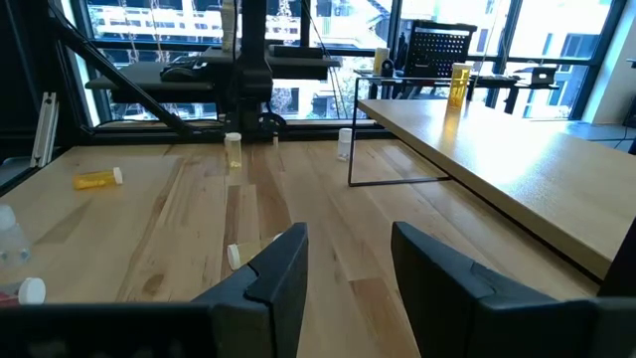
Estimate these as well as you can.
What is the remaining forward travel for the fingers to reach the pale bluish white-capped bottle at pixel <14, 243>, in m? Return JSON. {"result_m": 0.187}
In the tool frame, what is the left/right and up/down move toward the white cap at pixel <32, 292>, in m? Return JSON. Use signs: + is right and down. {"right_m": -0.270, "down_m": 0.137}
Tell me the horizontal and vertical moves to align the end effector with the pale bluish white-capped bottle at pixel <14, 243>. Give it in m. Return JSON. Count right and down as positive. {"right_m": -0.330, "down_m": 0.120}
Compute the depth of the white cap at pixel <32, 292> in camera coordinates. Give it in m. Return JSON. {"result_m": 0.282}
